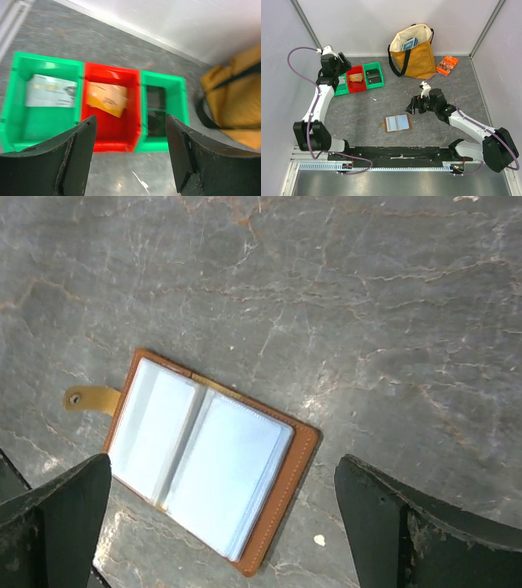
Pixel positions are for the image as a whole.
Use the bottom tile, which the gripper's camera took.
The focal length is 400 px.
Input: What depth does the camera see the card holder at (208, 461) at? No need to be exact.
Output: 27 cm
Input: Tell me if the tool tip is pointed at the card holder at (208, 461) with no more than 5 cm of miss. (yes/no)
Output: No
